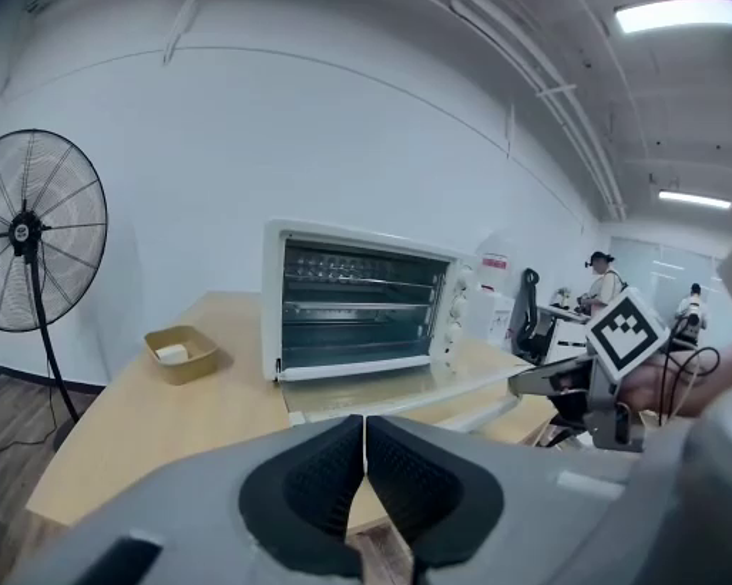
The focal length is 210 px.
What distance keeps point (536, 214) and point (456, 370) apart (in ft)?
7.691

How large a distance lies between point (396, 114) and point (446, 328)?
1.422m

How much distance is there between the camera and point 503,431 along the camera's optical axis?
27.7 cm

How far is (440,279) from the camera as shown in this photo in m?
0.441

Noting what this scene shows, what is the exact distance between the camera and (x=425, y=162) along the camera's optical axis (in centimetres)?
131.4

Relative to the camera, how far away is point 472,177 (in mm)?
1487

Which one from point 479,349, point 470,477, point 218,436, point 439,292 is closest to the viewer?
point 470,477

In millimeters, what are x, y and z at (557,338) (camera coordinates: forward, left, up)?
(883, -995, -216)

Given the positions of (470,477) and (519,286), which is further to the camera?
(519,286)

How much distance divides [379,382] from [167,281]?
1166 millimetres

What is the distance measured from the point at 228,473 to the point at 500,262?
1867 mm

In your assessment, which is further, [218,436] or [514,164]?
[514,164]

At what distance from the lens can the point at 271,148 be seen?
957mm

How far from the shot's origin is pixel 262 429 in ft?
0.778

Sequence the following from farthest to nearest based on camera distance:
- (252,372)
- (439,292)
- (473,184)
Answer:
(473,184), (439,292), (252,372)

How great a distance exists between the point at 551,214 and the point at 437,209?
5.897 ft

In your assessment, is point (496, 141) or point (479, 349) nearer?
point (479, 349)

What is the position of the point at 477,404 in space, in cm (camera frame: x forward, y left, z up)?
(34.7, -21.3, -21.0)

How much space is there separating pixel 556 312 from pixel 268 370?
3.094 metres

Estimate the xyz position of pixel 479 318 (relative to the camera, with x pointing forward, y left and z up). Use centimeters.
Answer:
(160.7, -91.2, -19.5)

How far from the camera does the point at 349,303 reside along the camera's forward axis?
385 mm

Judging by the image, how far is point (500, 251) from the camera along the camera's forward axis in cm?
154.9

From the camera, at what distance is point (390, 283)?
16.14 inches
